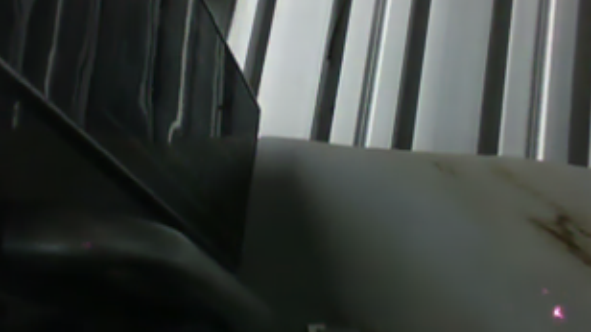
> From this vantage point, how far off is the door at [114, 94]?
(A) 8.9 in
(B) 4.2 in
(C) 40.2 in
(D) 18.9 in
(A) 8.9 in
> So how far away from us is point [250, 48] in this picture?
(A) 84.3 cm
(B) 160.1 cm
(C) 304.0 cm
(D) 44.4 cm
(D) 44.4 cm
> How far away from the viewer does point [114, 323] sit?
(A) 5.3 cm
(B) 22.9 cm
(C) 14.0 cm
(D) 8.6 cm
(B) 22.9 cm
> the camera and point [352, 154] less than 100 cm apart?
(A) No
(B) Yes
(B) Yes
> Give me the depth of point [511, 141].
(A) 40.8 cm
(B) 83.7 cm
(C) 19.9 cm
(A) 40.8 cm
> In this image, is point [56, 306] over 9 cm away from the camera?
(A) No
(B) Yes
(B) Yes
